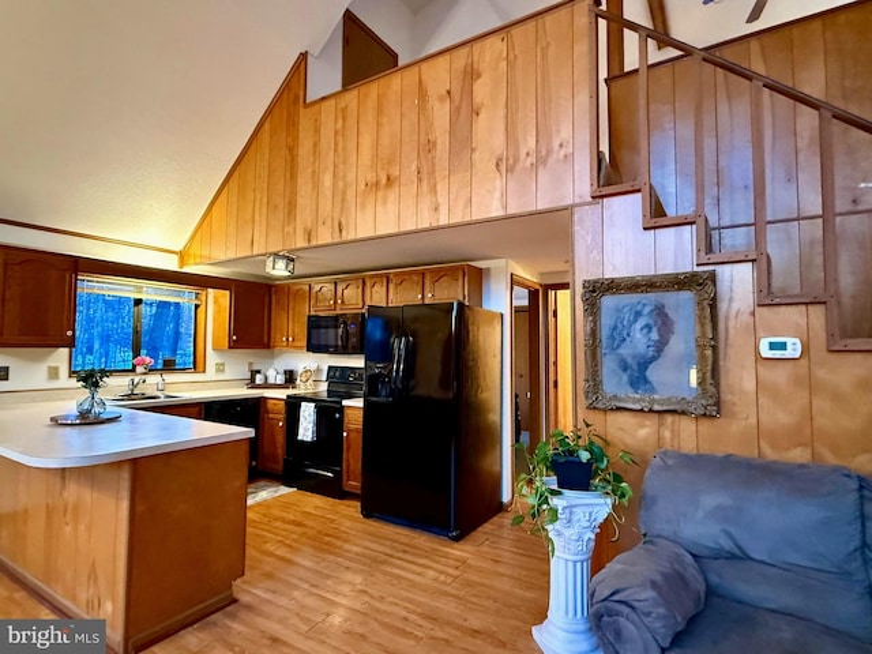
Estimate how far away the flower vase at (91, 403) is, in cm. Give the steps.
Endpoints: (76, 405), (106, 405)
True size: about 18.2 cm
Size in the image = 106 - 76 = 30 px
Focal length: about 440 px
Distance = focal length * true size / size in the image = 440 * 18.2 / 30 = 266.9 cm
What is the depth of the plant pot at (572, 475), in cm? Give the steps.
Endpoints: (552, 469), (592, 469)
True size: about 17.8 cm
Size in the image = 592 - 552 = 40 px
Distance = focal length * true size / size in the image = 440 * 17.8 / 40 = 195.8 cm
